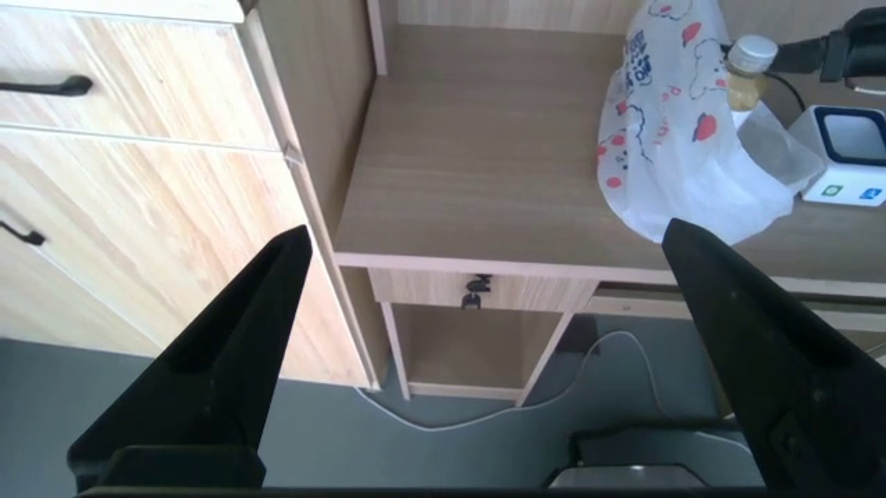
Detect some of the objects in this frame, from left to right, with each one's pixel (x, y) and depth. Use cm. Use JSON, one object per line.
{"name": "wooden drawer cabinet", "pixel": [154, 231], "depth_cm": 60.8}
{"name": "wooden drawer cabinet", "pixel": [190, 82], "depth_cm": 39.6}
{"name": "wooden drawer cabinet", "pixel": [404, 287], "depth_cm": 60.1}
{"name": "white plastic bag", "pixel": [669, 145], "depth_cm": 49.8}
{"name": "plastic bottle", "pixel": [751, 56], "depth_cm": 45.4}
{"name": "white electronic device", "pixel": [850, 143], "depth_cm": 55.1}

